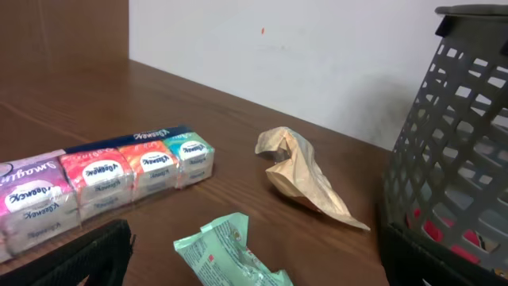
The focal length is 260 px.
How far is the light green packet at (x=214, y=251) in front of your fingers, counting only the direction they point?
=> ~9.7 cm
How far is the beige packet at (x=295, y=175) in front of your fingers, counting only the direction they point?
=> ~21.9 cm
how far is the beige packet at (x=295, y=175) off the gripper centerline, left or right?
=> 5.3 cm right
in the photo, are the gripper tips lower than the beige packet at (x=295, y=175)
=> yes
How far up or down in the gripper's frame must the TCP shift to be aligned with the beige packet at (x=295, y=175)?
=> 11.6 cm down
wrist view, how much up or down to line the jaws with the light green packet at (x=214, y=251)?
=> 12.0 cm down
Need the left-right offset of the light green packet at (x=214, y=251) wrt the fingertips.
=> 3.7 cm left
